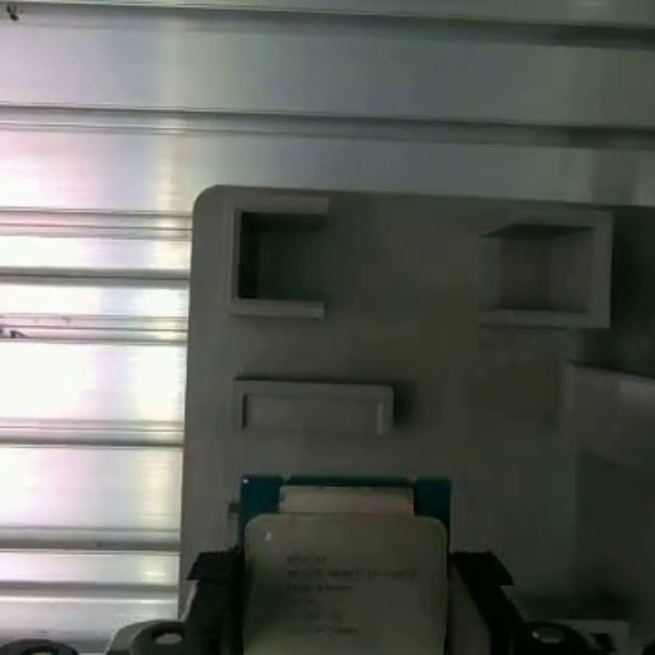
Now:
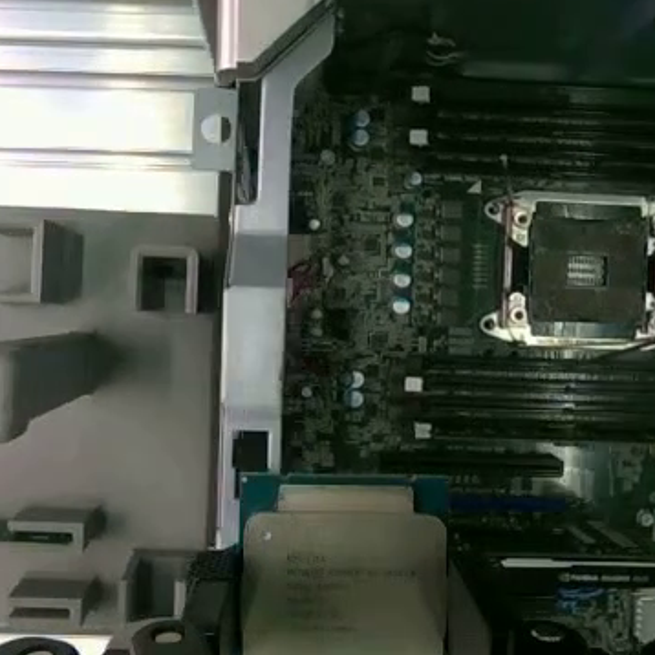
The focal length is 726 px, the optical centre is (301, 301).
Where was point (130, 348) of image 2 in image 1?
hidden
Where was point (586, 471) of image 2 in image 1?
out of view
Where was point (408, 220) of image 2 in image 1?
out of view
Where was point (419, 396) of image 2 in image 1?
out of view
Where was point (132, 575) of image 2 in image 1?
out of view
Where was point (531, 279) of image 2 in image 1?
out of view
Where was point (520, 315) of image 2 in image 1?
out of view
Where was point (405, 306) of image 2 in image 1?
out of view
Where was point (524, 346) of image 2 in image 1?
out of view
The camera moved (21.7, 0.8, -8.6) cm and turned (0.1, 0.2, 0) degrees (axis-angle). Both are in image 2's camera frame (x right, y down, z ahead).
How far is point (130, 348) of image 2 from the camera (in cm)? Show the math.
Match in image 1: hidden, so can't triangulate
Depth by eye: about 35.9 cm
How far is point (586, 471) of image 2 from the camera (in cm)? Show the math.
Match in image 1: out of view, so can't triangulate
Depth by eye: about 35.6 cm
